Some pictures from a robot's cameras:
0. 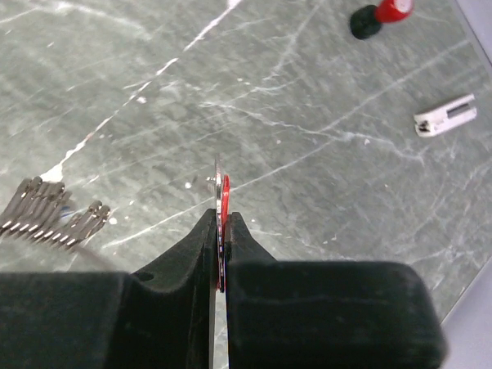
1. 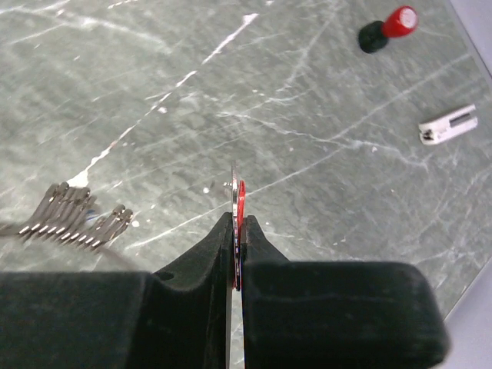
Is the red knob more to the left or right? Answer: Right.
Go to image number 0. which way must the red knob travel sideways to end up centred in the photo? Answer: Left.
